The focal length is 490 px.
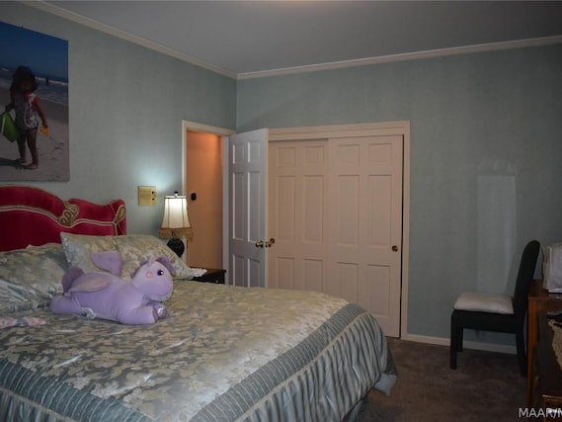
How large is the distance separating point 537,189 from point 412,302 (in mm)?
1436

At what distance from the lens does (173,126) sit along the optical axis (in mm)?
4231

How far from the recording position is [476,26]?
365cm

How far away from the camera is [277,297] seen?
2764 mm

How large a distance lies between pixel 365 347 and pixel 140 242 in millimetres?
1522

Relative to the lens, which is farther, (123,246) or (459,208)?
(459,208)

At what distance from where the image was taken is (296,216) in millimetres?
5045

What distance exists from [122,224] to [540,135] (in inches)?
134

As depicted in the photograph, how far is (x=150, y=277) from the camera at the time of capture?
2433 millimetres

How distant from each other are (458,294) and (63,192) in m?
3.32

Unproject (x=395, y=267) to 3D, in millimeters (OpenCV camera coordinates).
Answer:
(1070, 526, 4599)

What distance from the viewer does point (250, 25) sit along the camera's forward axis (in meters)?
3.56

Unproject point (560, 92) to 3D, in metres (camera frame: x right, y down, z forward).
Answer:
(2.23, -0.95, 3.96)

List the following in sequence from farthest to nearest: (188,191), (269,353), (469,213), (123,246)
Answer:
(188,191) → (469,213) → (123,246) → (269,353)

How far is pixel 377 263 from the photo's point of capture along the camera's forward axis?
467 centimetres

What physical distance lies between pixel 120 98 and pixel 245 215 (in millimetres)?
1628

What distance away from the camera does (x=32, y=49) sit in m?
3.01

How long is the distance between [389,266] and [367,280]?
255 mm

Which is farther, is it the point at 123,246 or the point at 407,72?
the point at 407,72

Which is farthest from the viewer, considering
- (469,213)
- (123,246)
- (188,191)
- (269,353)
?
(188,191)

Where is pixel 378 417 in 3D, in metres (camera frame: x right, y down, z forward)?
(0.59, 1.25, 2.98)

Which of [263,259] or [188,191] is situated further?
[188,191]

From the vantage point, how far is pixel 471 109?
4.25 m
